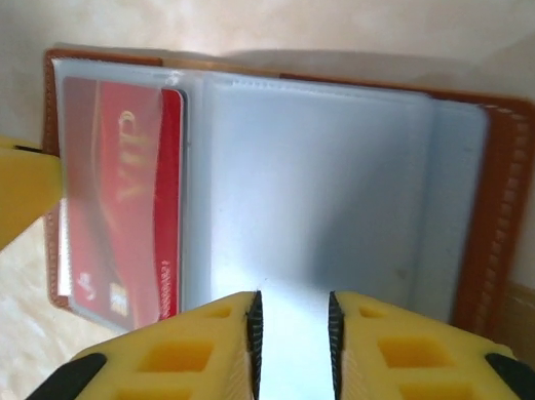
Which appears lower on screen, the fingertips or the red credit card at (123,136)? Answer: the fingertips
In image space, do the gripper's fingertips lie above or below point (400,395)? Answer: above
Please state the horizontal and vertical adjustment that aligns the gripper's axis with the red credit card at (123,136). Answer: left by 0.054 meters and up by 0.024 meters
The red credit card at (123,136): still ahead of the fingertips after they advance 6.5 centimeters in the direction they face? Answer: no
